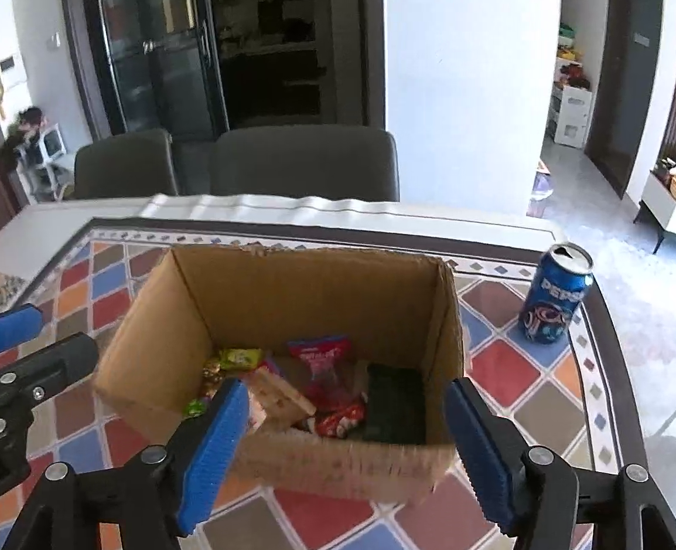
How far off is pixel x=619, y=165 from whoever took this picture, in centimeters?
215.7 centimeters.
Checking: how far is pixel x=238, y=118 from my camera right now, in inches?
125.1 inches.
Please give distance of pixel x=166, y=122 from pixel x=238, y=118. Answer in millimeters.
1775 millimeters.
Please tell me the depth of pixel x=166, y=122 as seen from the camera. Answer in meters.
1.565 meters.
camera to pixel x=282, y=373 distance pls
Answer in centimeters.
35.1 centimeters.
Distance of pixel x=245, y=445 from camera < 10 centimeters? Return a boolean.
False
